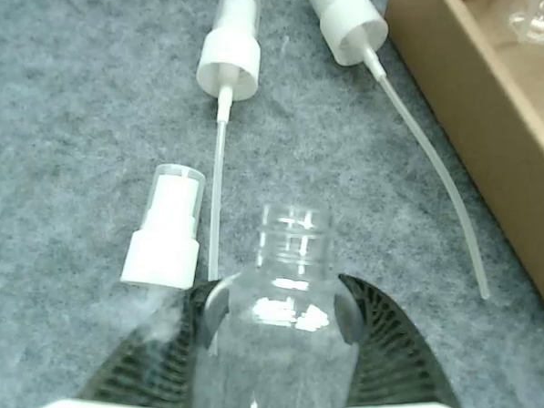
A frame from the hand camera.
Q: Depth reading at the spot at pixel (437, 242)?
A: 5.9 inches
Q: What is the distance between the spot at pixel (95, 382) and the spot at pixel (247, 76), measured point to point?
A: 4.4 inches
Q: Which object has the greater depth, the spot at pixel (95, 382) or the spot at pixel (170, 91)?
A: The spot at pixel (170, 91)
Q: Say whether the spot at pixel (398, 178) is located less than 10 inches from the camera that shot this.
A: Yes
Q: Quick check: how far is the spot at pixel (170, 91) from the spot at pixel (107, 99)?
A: 1.0 inches
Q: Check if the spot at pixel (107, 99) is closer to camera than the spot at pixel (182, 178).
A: No
